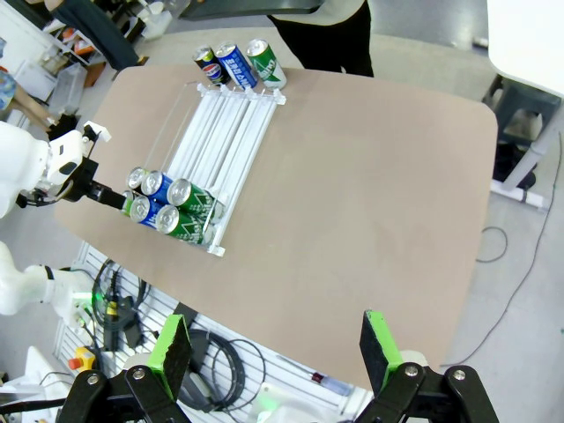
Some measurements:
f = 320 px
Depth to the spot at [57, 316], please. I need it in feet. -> 6.7 ft
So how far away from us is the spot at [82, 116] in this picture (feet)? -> 8.2 ft
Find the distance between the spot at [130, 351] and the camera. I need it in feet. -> 2.7 ft
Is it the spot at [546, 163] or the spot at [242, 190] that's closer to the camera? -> the spot at [242, 190]
